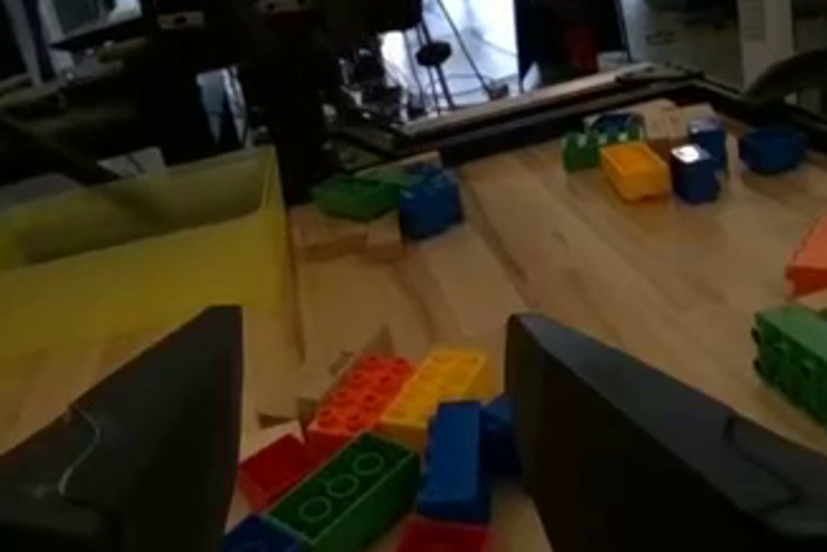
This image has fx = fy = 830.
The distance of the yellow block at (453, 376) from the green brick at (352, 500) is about 0.096m.
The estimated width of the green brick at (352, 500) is 0.036m.
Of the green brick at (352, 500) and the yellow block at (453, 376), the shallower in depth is the green brick.
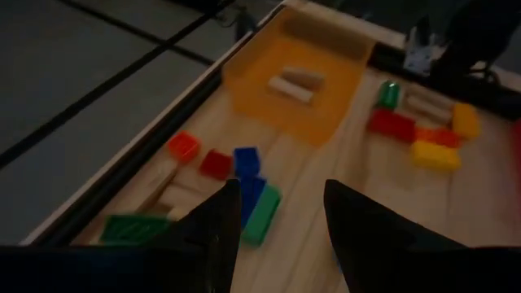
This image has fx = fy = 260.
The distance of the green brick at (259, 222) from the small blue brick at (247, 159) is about 0.088m.
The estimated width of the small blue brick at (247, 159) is 0.031m.
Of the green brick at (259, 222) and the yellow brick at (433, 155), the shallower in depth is the green brick.
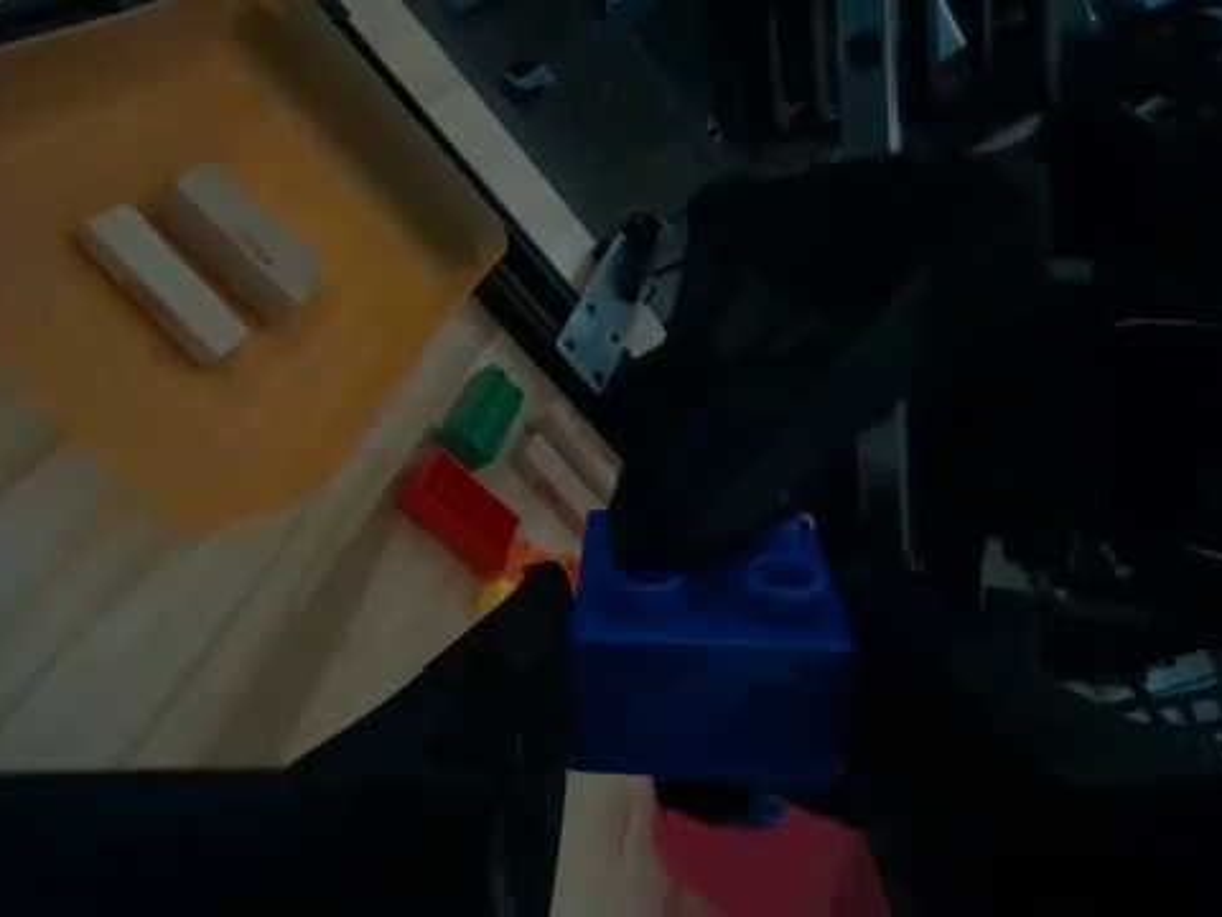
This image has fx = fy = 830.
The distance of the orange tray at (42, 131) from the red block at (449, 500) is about 0.247m.
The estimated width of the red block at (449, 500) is 0.038m.
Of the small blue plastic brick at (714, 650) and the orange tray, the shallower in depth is the small blue plastic brick.
